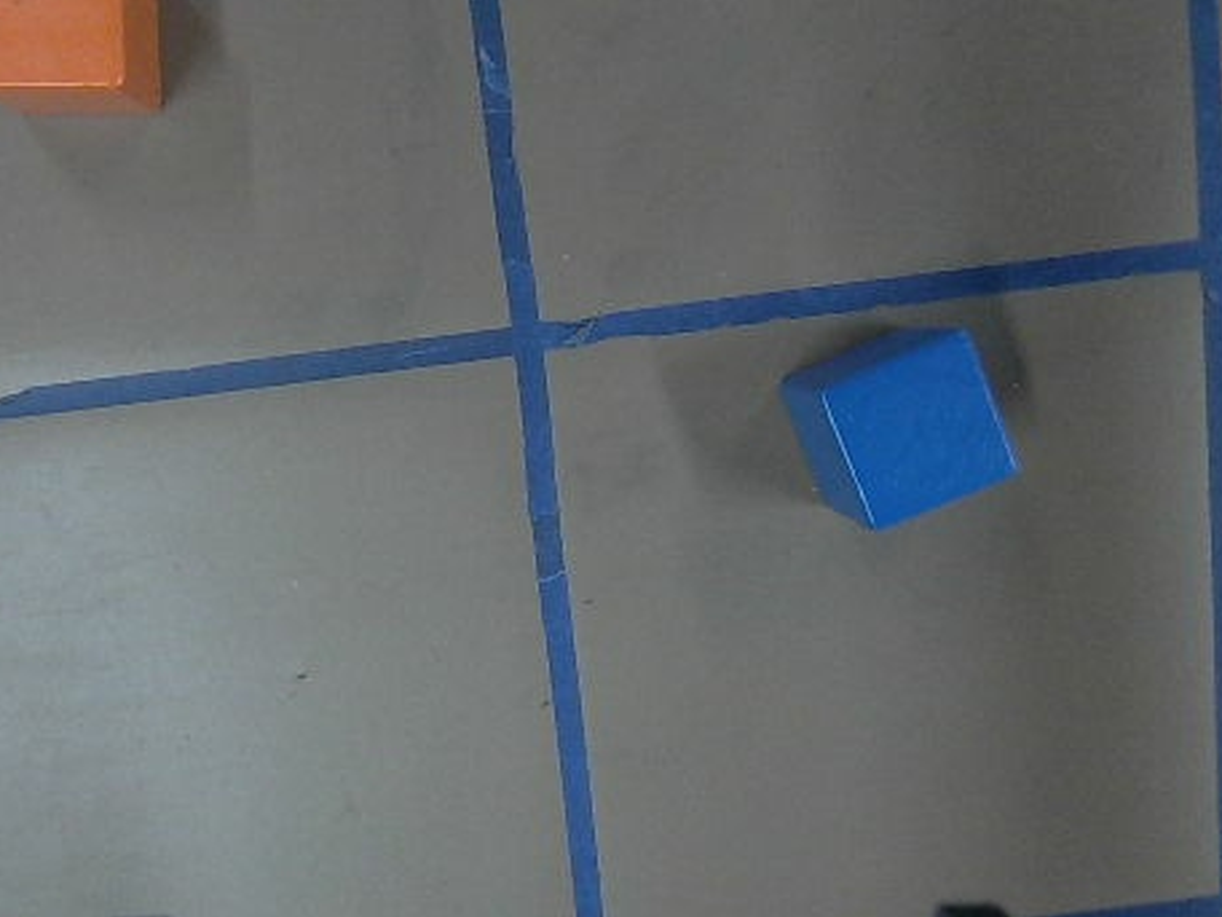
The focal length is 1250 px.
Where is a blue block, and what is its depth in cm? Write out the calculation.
Pixel: (896, 422)
Edges: (811, 461), (990, 389)
Size in pixels = sqrt((990 - 811)^2 + (461 - 389)^2) = 193 px
Actual size ≈ 5.9 cm
Depth = focal length * actual size / size in pixels = 1250 * 5.9 / 193 = 38.2 cm
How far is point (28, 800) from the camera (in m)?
0.45
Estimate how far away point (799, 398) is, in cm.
40.9
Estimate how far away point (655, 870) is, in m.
0.46
